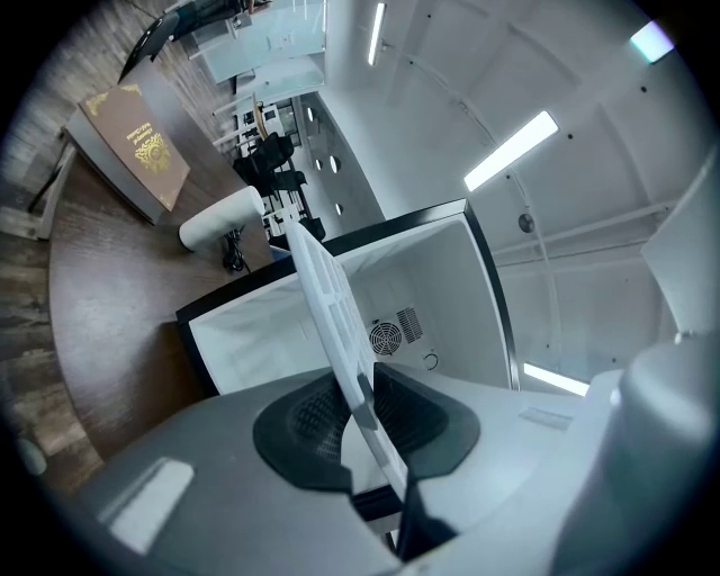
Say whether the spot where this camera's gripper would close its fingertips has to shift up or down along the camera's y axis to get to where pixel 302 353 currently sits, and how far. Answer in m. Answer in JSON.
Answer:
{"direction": "down", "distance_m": 0.106}

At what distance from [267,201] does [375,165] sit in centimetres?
187.9

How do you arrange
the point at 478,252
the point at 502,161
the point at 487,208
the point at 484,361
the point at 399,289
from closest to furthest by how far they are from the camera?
the point at 478,252
the point at 484,361
the point at 399,289
the point at 502,161
the point at 487,208

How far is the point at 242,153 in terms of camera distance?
2.553m

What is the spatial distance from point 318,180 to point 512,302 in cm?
470.1

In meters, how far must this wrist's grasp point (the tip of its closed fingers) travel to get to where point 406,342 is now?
0.327

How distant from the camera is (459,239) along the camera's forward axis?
0.235 m

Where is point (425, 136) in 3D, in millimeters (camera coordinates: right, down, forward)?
(995, -2314, 2074)

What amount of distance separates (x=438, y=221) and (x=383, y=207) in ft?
8.522

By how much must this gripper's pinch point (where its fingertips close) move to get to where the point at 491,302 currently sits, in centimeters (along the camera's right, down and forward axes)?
(18.7, -2.6, 11.1)

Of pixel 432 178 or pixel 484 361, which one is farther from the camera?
pixel 432 178

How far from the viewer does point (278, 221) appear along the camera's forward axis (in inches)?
90.34

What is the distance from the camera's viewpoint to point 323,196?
3.800m

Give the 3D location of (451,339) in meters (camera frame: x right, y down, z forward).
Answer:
(0.202, 0.125, 0.348)

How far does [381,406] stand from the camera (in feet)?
0.289

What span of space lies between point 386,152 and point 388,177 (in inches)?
22.69

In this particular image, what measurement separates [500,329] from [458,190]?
2670mm

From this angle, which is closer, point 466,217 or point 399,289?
point 466,217

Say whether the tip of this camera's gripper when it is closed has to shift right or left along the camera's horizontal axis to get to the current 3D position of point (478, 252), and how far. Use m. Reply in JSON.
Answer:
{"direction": "right", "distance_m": 0.162}

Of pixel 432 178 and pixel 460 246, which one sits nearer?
pixel 460 246

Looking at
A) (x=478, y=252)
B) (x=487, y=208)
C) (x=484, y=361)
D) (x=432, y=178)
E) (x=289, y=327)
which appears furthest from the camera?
(x=432, y=178)

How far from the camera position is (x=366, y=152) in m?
2.522

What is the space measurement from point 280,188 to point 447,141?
8.407 feet

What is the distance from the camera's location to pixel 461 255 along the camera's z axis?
0.801 feet

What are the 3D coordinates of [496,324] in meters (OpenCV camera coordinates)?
(0.210, 0.064, 0.221)

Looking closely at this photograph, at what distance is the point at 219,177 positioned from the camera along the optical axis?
430 mm

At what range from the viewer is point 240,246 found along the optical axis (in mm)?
473
